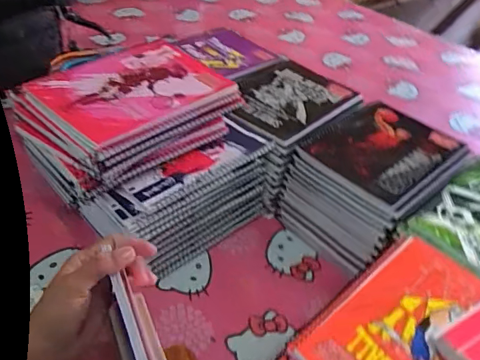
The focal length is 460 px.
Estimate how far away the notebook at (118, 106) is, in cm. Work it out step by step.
Edge pixels: (24, 87), (237, 92)
Actual size ~ 24.8 cm
Apparent size = sqrt((237 - 24)**2 + (92 - 87)**2) = 213 px
Depth = focal length * actual size / apparent size = 460 * 24.8 / 213 = 53.6 cm
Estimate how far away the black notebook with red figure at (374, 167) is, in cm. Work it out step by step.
Edge pixels: (300, 147), (467, 154)
Actual size ~ 22.0 cm
Apparent size = sqrt((467 - 300)**2 + (154 - 147)**2) = 167 px
Depth = focal length * actual size / apparent size = 460 * 22.0 / 167 = 60.6 cm
